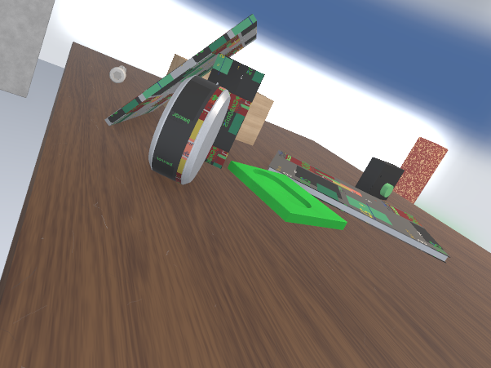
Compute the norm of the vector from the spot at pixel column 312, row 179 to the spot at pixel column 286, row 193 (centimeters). 12.6 centimeters
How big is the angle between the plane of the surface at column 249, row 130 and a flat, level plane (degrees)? 90 degrees
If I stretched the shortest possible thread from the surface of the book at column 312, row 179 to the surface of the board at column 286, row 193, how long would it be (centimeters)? 0.5 centimeters
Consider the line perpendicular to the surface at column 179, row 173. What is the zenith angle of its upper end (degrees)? 50 degrees
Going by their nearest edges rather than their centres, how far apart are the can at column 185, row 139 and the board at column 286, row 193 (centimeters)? 6.3 centimeters
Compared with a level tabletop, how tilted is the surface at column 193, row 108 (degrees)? 57 degrees
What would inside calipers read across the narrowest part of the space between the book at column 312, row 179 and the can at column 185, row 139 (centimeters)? 14.9 centimeters
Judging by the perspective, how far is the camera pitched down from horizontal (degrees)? 16 degrees
